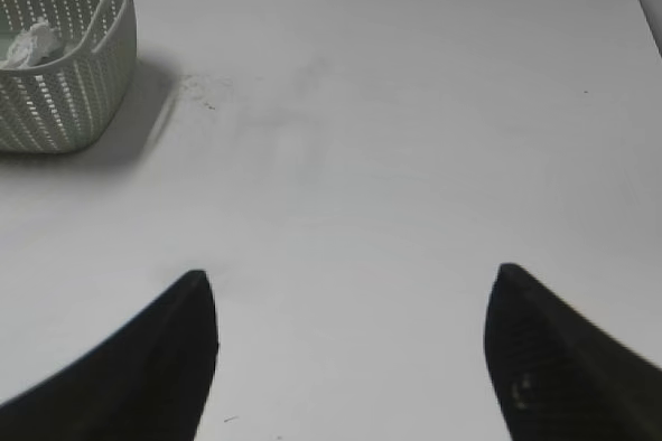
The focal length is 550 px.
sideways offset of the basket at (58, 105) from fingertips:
183 mm left
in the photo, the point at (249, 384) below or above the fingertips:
below
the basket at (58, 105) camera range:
350 mm
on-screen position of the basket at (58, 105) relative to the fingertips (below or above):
above
